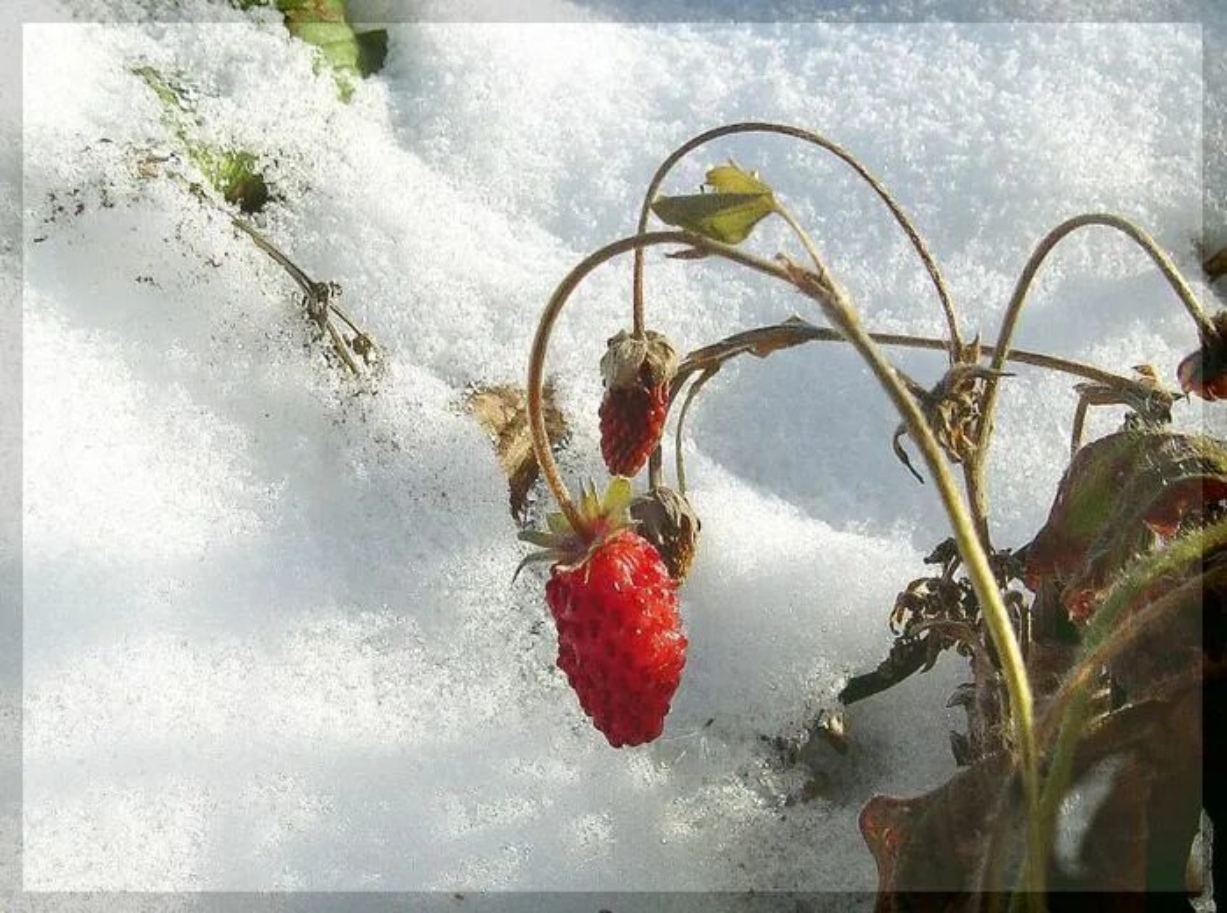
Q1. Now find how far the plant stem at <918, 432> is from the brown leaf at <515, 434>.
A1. 8.1 centimeters.

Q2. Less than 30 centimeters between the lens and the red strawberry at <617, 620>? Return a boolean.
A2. True

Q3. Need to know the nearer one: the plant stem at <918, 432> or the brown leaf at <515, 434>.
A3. The plant stem.

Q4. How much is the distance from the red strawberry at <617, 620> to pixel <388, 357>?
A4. 6.1 centimeters.

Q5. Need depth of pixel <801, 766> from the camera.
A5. 21.0 centimeters.

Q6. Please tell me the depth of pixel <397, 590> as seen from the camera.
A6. 21.9 centimeters.

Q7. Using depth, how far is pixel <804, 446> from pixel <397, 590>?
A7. 5.3 centimeters.

